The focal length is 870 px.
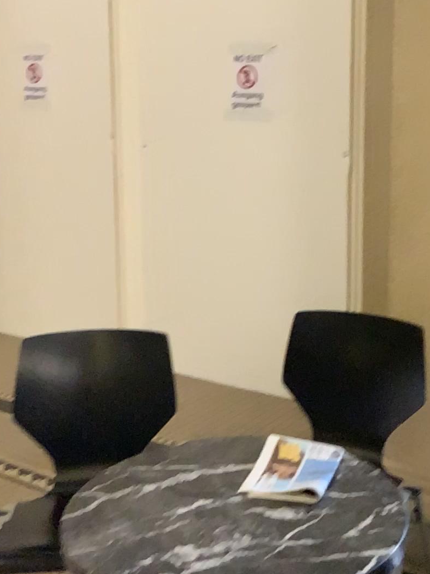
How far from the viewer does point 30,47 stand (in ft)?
15.8

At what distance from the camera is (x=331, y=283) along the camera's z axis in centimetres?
391

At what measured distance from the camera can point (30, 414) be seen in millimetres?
2464

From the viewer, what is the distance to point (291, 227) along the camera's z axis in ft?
13.1

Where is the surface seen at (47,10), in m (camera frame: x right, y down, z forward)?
(-0.91, -1.49, 4.67)

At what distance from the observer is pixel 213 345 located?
440 cm

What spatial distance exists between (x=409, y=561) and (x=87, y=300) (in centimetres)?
262

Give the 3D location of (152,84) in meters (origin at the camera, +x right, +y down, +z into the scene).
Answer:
(-0.31, -1.01, 4.31)

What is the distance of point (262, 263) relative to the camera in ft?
13.6

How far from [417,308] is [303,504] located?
115 cm

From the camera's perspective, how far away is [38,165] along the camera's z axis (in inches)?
194

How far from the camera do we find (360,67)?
331cm

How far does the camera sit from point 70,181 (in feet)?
15.7

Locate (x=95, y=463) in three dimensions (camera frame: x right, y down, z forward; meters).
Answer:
(-0.32, 0.48, 2.45)

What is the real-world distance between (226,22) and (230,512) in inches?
112
